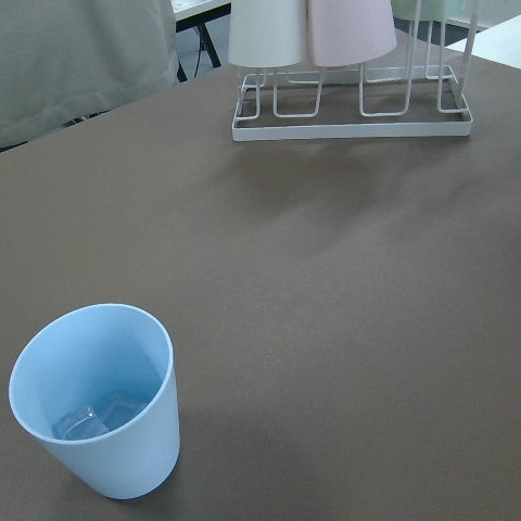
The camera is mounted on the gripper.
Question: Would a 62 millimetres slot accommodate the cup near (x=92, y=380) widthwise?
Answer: No

